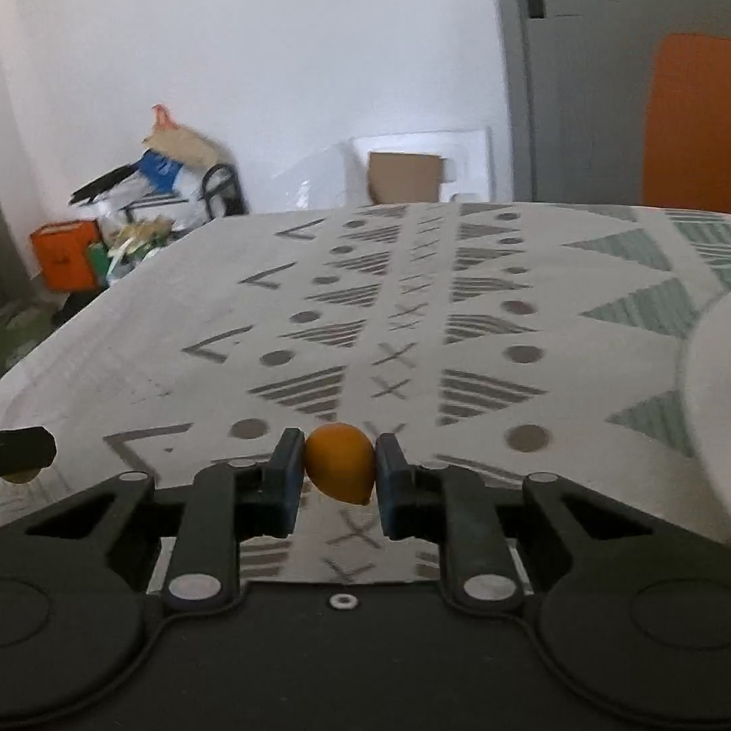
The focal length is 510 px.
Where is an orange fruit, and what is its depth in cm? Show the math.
Pixel: (338, 459)
Opposite edges: (335, 499), (344, 424)
Apparent size = sqrt((344 - 335)^2 + (499 - 424)^2) = 76 px
Physical size ≈ 2.0 cm
Depth = focal length * physical size / apparent size = 510 * 2.0 / 76 = 13.4 cm
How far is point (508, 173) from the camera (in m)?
1.534
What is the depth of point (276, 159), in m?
1.766
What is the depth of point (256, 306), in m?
0.334
